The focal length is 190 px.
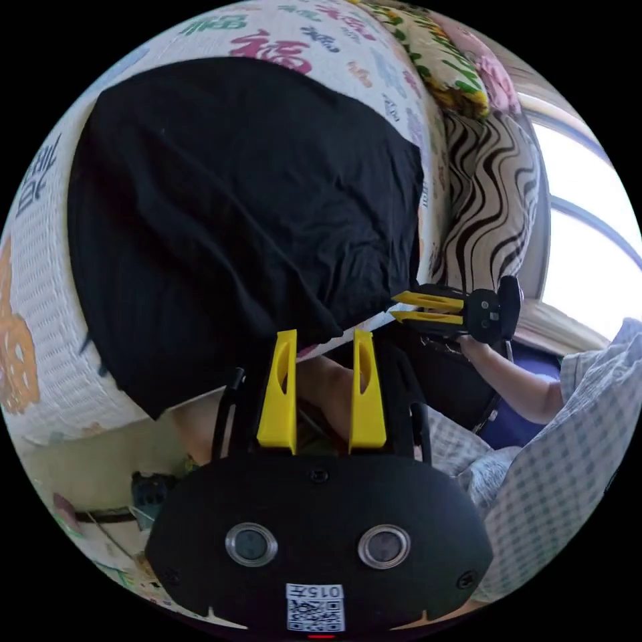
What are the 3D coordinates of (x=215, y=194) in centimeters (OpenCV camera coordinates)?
(-7.2, -8.9, 9.4)

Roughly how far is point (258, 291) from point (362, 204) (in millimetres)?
164

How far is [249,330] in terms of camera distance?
0.15 m

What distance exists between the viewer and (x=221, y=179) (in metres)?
0.09

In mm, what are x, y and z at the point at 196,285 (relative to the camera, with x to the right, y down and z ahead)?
(-89, -30, 112)

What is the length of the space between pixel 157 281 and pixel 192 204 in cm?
5.5

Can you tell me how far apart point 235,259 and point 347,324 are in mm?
156

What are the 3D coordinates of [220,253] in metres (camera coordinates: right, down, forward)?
(-0.071, -0.052, 0.112)

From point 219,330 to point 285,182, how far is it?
132 millimetres

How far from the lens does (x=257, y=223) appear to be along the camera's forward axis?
124 millimetres

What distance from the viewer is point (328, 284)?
0.634ft

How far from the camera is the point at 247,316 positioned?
0.456 feet

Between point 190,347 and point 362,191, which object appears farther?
point 362,191

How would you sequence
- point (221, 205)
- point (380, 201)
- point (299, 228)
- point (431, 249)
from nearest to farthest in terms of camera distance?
point (221, 205) < point (299, 228) < point (380, 201) < point (431, 249)

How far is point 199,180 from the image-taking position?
0.08 meters

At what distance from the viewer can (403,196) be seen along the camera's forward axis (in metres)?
0.25

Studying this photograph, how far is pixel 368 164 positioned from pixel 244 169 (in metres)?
0.17

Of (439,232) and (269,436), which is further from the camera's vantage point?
(439,232)

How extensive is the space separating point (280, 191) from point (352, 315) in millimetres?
163

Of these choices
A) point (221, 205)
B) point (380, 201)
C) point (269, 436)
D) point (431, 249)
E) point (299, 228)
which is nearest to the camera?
point (269, 436)

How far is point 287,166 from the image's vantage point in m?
0.12

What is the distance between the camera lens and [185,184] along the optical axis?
78 mm

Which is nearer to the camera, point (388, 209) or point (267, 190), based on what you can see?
point (267, 190)
